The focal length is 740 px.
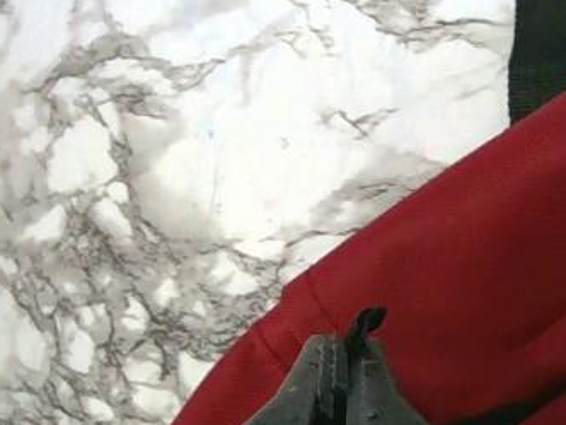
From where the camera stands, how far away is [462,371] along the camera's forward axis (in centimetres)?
20.1

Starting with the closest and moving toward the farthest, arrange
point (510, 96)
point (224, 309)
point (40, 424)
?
point (510, 96) → point (224, 309) → point (40, 424)

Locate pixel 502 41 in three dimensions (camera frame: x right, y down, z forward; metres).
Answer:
(0.074, -0.058, 0.246)

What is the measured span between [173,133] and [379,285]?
186mm

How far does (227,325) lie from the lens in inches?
12.34

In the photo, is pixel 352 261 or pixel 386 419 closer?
pixel 386 419

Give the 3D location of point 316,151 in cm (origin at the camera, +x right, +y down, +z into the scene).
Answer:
(1.4, -2.4, 29.3)

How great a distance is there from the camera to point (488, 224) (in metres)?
0.180

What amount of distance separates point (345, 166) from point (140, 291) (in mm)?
126

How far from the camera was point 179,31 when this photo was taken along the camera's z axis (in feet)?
1.172

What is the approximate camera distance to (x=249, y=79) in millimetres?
323

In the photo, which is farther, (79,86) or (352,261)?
(79,86)

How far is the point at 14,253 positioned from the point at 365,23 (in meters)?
0.247

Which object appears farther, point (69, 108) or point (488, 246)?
point (69, 108)

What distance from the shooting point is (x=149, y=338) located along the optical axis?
1.133ft

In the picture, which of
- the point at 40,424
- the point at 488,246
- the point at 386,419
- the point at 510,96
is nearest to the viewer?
the point at 386,419

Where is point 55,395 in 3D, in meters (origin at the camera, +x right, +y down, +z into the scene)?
(-0.114, 0.093, 0.387)

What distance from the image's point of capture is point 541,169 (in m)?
0.176

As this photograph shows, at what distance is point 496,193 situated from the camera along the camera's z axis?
0.586ft

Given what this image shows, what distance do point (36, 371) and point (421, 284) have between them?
10.91 inches

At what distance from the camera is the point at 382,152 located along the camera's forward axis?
0.893ft

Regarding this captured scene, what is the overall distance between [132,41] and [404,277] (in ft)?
0.786

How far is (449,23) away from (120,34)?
189 mm
